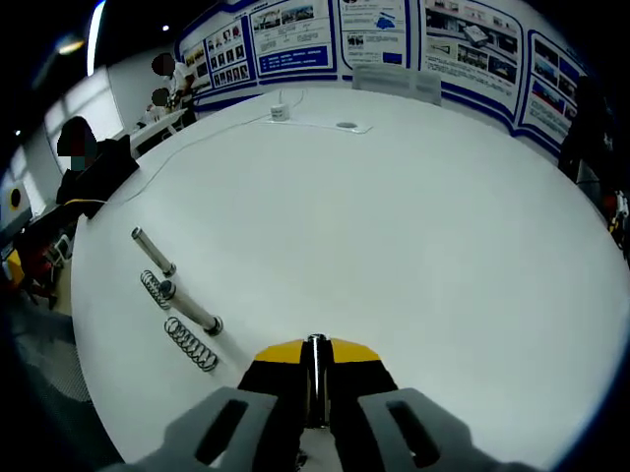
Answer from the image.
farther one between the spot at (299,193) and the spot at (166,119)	spot at (166,119)
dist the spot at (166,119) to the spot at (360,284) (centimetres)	228.4
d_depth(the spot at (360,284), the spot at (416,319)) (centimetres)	2.2
